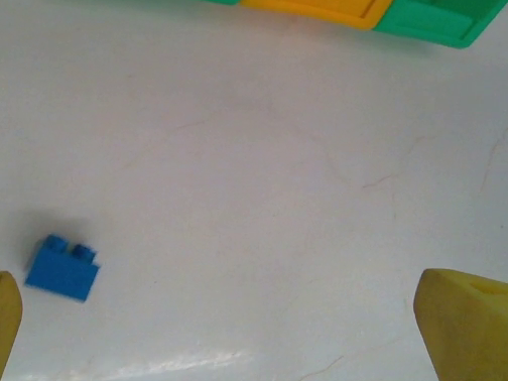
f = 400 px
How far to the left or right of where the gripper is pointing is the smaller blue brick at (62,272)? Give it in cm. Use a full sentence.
In the left-right direction, the smaller blue brick at (62,272) is displaced from the claw by 7.6cm left.

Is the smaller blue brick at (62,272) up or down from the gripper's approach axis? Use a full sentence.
In the end effector's frame, pointing straight at the smaller blue brick at (62,272) requires the gripper to move down.

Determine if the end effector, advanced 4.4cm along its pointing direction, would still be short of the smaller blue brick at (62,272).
yes

